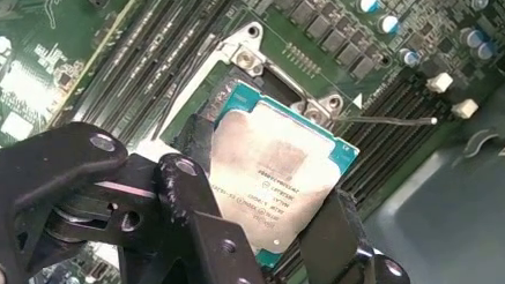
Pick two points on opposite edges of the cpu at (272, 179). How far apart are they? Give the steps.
Physical span ≈ 4.3 cm
Endpoints: (212, 134), (316, 211)
Apparent span = √((316 - 212)² + (211 - 134)²) = 129 px
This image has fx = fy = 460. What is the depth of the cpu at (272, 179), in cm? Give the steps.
Distance = focal length · physical span / apparent span = 460 · 4.3 / 129 = 15.3 cm
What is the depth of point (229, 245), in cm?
8.7
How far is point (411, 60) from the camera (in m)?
0.229
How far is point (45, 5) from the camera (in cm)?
22.0
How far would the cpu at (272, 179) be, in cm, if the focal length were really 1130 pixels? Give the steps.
Distance = focal length · physical span / apparent span = 1130 · 4.3 / 129 = 37.7 cm
